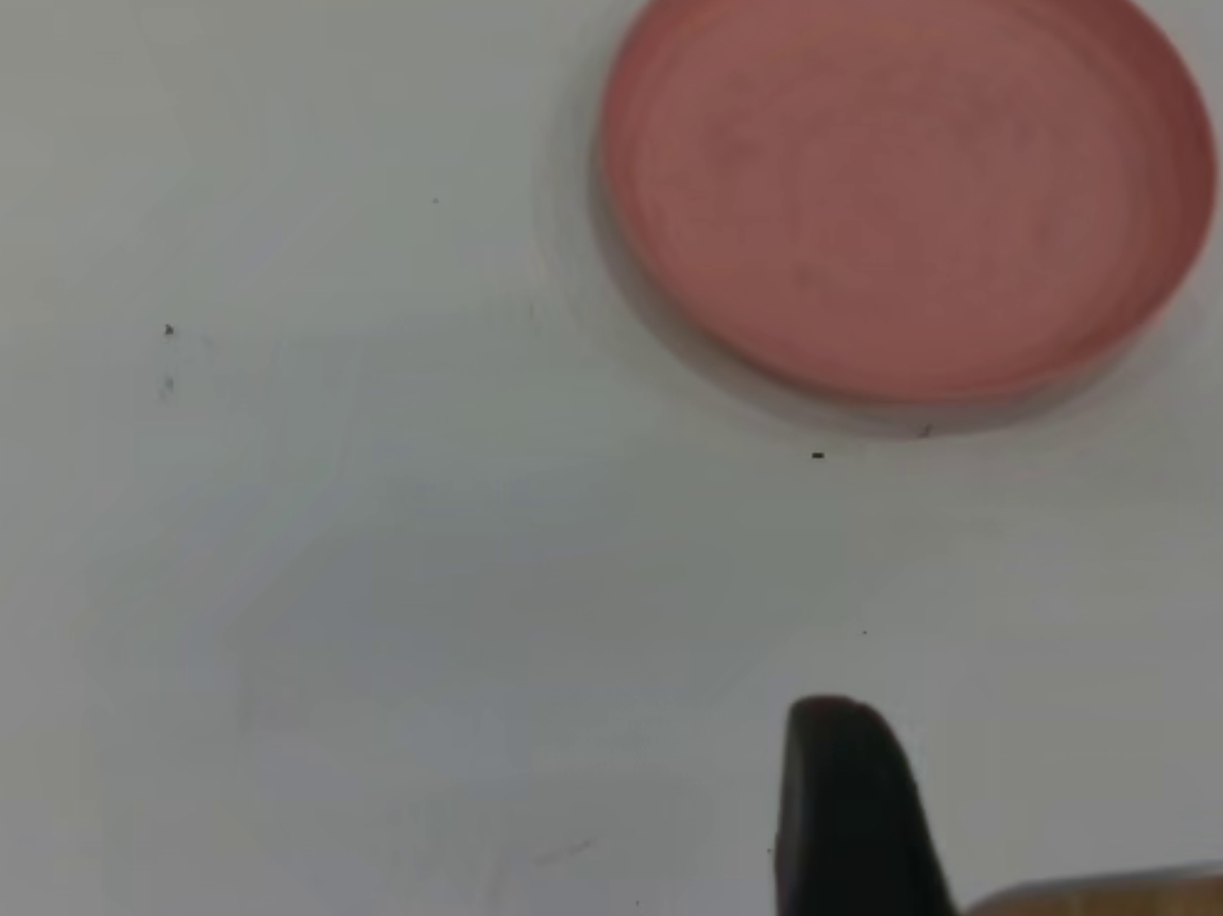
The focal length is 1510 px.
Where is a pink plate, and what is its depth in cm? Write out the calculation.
Position in the image: (909, 152)
Edges: (600, 158), (1214, 158)
Size in the image = 1214 - 600 = 614 px
Physical size ~ 20.3 cm
Distance = focal length * physical size / size in the image = 1510 * 20.3 / 614 = 49.9 cm
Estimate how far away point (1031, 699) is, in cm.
43.8
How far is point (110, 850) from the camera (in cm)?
42.3
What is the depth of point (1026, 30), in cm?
54.2
